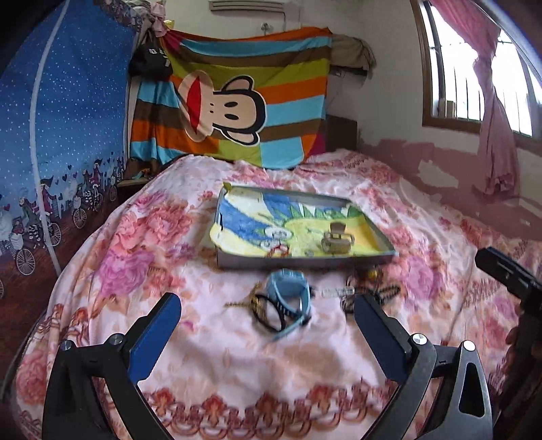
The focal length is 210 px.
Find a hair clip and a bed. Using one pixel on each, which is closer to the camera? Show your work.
Hair clip: pixel (336, 240), depth ~ 36.8 cm
Bed: pixel (236, 365), depth ~ 17.0 cm
Depths: 17.0 < 36.8
Answer: bed
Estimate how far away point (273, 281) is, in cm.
26.7
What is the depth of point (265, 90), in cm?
138.8
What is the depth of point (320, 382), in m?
0.143
